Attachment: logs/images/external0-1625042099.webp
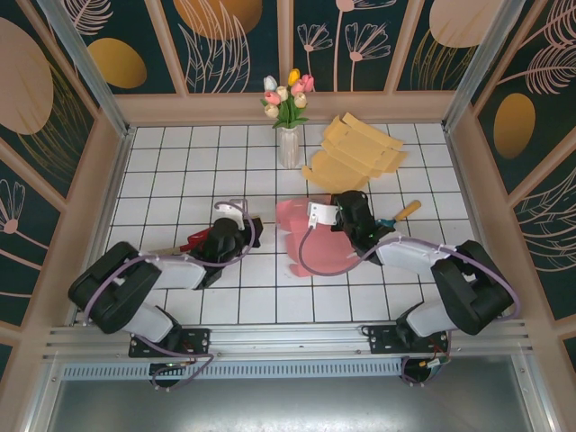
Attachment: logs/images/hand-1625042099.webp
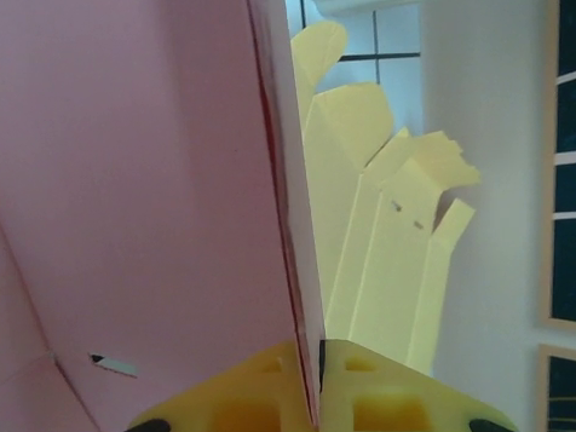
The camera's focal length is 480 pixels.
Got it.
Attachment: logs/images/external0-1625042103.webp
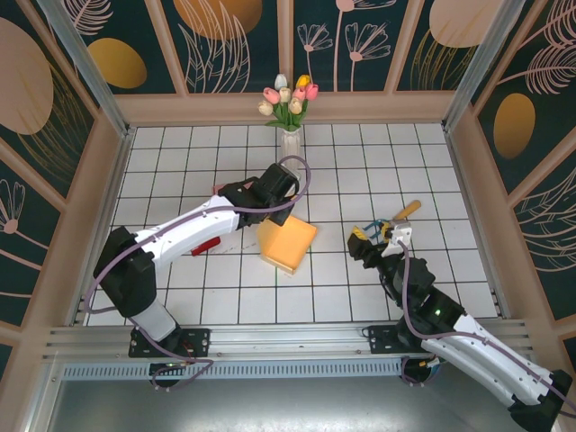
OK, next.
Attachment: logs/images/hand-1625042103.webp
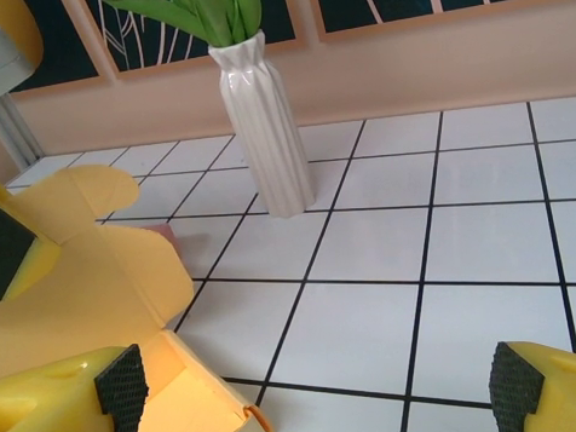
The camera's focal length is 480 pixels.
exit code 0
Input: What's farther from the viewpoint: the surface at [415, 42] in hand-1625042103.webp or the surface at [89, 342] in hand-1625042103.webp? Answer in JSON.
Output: {"estimate": "surface at [415, 42] in hand-1625042103.webp"}
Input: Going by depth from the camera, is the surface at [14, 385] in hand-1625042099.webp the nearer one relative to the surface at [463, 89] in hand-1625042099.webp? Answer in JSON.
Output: {"estimate": true}
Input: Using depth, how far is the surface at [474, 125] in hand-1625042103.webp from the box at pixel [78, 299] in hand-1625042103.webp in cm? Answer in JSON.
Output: {"estimate_cm": 44.9}
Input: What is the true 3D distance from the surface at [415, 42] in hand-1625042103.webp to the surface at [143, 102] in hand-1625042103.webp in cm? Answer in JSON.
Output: {"estimate_cm": 44.2}
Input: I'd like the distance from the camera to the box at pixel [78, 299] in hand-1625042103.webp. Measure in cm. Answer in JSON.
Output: {"estimate_cm": 30.5}
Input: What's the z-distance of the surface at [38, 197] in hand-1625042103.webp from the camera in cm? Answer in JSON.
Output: {"estimate_cm": 27.5}
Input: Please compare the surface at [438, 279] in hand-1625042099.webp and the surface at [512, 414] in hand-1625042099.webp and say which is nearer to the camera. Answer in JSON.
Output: {"estimate": "surface at [438, 279] in hand-1625042099.webp"}
